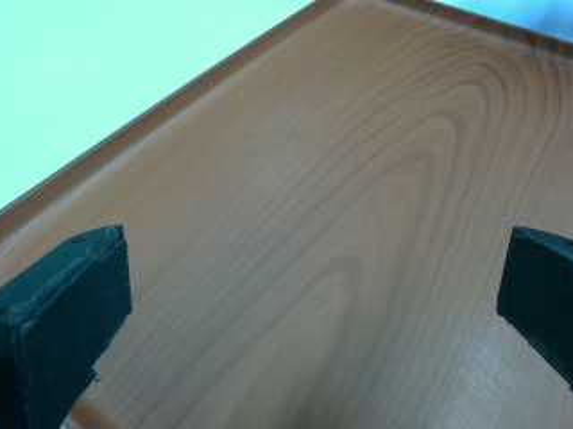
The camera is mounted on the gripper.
<question>Who's closer to the camera, the surface at <231, 74> or the tray at pixel <366, 179>? Tell me briefly.</question>
<answer>Pretty sure it's the tray at pixel <366, 179>.</answer>
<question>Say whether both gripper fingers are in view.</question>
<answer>Yes, both are in view.</answer>
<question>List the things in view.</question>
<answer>A wood-patterned item with a raised edge, two dark gripper fingers and a pale green surface are in view.</answer>
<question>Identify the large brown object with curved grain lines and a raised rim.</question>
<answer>It is a tray with a wood-grain surface.</answer>
<question>how far is the tray at pixel <366, 179> from the surface at <235, 186> in real life
Tell me briefly.</question>
<answer>My estimate is 7.1 cm.</answer>
